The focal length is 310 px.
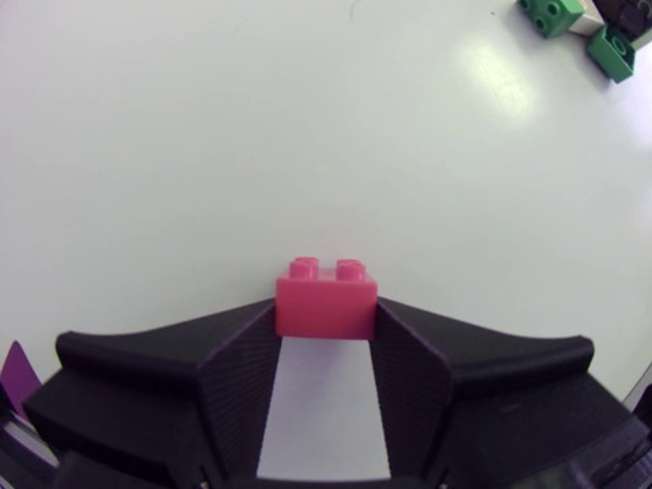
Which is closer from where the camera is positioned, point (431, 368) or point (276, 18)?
point (431, 368)

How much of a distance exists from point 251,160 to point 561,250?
158 mm

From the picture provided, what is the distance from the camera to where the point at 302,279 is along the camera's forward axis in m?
0.10

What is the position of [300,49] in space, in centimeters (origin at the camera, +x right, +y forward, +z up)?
(-1.2, 12.8, 9.4)

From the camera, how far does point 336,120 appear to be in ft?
0.42

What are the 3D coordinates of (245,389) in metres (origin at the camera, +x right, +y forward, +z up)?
(-0.019, 0.066, -0.035)

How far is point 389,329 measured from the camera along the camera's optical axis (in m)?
0.08

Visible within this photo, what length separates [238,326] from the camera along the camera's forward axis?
0.227ft

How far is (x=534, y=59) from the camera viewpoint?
0.392ft

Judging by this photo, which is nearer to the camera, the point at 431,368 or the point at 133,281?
the point at 431,368

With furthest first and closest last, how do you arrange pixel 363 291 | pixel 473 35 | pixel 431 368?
pixel 473 35 → pixel 363 291 → pixel 431 368

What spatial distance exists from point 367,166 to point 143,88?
13.1 cm

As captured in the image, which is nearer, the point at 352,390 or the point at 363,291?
the point at 363,291

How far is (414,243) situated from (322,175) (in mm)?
49

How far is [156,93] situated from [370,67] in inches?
4.44

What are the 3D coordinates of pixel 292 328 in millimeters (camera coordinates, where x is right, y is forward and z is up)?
(-11, 102, -28)

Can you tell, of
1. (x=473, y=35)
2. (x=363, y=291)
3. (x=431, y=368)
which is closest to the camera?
(x=431, y=368)

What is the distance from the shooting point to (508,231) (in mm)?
125

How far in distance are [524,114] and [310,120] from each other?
0.356 feet

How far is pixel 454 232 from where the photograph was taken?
0.13m

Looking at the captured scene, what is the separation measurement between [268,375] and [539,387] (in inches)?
3.05

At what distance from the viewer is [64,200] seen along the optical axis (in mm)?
141

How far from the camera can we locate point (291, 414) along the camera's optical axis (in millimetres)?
135
